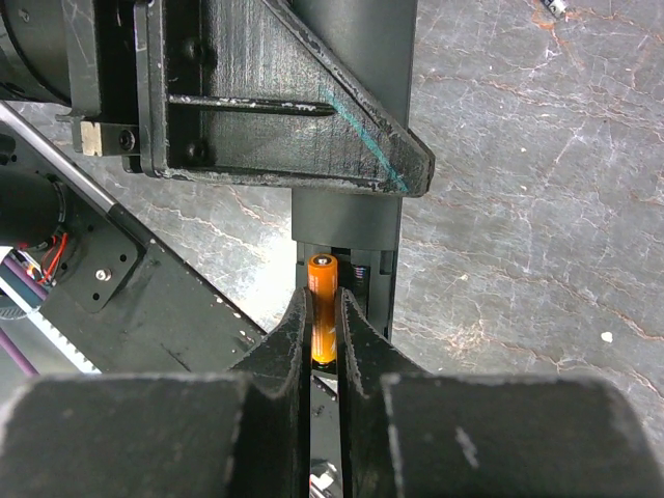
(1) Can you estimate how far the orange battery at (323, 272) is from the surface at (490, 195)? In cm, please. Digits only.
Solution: 18.9
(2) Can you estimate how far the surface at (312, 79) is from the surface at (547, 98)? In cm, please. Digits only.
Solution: 22.6
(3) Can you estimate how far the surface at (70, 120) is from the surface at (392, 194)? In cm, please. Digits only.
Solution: 9.5
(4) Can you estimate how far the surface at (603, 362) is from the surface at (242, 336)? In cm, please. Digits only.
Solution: 25.3
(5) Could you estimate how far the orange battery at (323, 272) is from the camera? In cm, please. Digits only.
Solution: 13.8
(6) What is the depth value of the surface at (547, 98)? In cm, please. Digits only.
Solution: 27.6
